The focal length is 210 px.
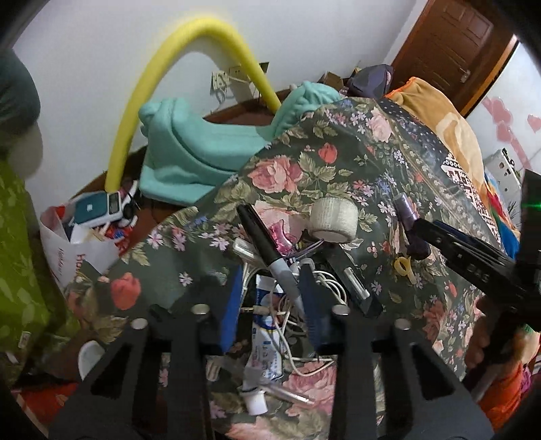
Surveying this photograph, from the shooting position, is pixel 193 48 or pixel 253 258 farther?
pixel 193 48

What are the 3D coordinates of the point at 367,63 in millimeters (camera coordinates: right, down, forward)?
(960, -1545, 1473)

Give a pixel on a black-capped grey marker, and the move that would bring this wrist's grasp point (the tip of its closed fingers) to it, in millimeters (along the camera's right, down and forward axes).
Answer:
(270, 256), offset (0, -10, 4)

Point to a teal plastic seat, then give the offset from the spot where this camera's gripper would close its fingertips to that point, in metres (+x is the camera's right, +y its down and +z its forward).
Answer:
(202,152), offset (-0.188, -0.216, 0.404)

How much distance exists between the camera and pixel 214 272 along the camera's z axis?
5.74 inches

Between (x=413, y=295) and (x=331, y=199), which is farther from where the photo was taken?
(x=413, y=295)

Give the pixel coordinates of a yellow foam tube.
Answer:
(169, 45)

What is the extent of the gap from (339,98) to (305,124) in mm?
350

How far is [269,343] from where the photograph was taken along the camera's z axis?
12.2 cm

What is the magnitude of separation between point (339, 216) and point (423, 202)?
251 mm

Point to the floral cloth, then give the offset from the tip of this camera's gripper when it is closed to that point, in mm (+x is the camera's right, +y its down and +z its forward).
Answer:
(338, 176), offset (78, -83, 96)

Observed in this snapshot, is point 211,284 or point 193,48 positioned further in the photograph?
point 193,48

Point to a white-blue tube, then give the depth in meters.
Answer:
(265,349), 0.120 meters

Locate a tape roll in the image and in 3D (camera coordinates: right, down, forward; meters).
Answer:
[333, 220], at (0.043, 0.001, 0.138)

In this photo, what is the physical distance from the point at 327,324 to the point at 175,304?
11.1cm

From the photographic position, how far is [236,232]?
16.0cm

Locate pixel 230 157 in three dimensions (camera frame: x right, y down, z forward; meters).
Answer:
(-0.115, -0.174, 0.575)

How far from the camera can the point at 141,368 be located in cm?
4.4

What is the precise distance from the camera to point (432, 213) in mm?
269

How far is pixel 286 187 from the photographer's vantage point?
0.206 m

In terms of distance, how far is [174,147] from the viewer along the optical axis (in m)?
0.490

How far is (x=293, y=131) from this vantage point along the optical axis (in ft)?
0.795

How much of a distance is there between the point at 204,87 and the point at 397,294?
0.853m
